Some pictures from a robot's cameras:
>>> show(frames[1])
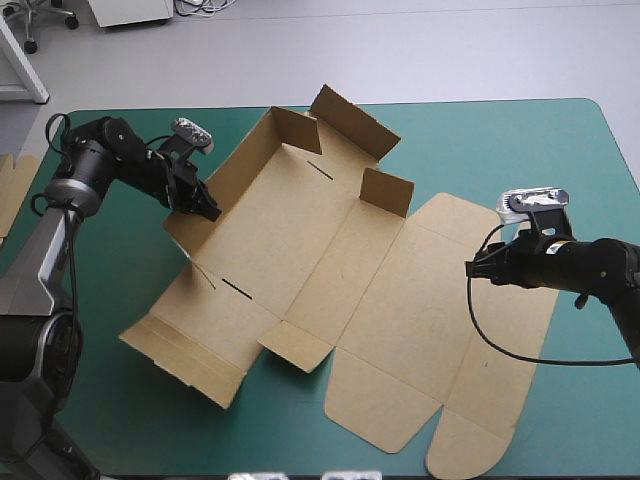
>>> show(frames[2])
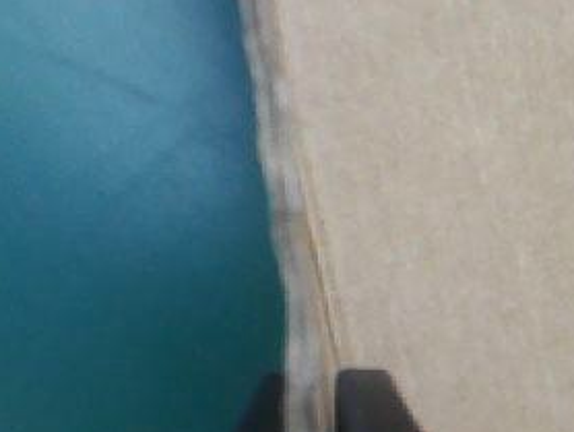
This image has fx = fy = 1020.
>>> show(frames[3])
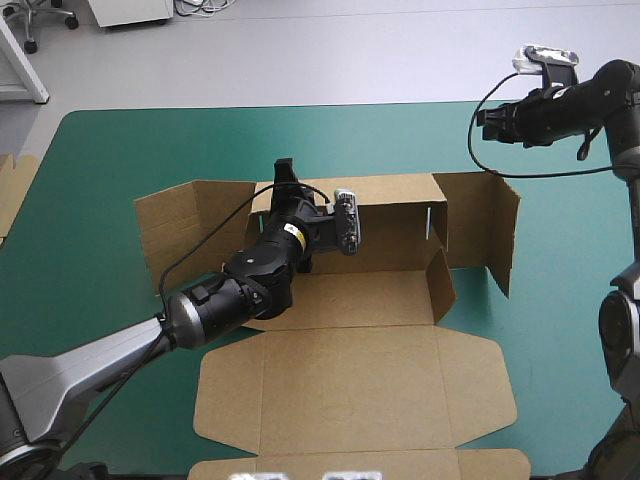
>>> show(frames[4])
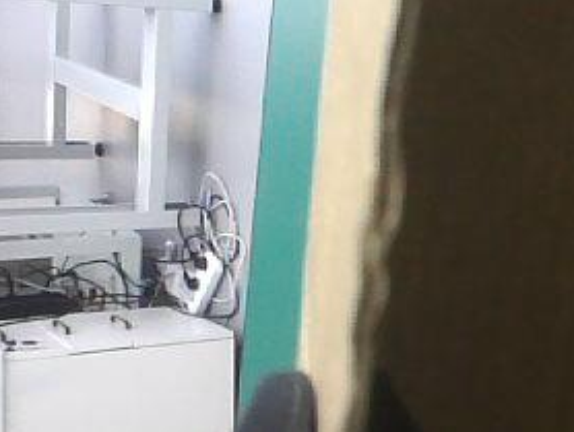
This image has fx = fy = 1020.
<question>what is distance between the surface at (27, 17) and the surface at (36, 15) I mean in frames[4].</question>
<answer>Around 8 cm.</answer>
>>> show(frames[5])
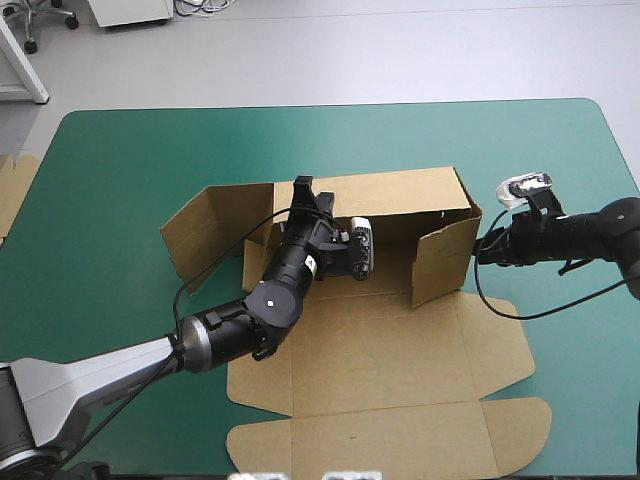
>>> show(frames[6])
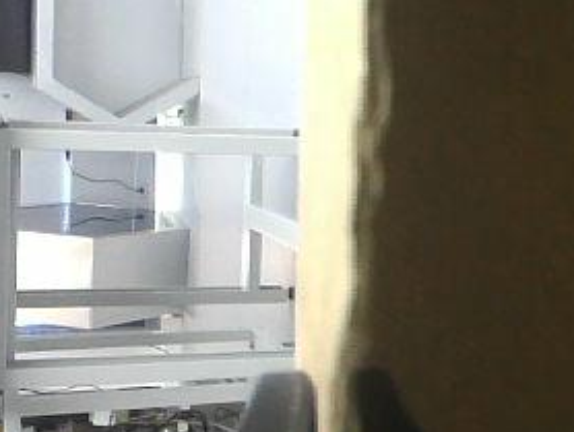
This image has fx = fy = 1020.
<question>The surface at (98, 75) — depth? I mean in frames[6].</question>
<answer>Around 443 cm.</answer>
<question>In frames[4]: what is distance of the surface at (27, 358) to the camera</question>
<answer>210 cm from the camera.</answer>
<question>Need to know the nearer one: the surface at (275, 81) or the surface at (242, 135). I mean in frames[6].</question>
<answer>The surface at (242, 135), by the look of it.</answer>
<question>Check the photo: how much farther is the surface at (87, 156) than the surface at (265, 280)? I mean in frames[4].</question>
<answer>The surface at (87, 156) is 253 cm farther back.</answer>
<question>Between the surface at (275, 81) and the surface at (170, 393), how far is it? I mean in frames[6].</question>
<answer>Estimated: 118 cm.</answer>
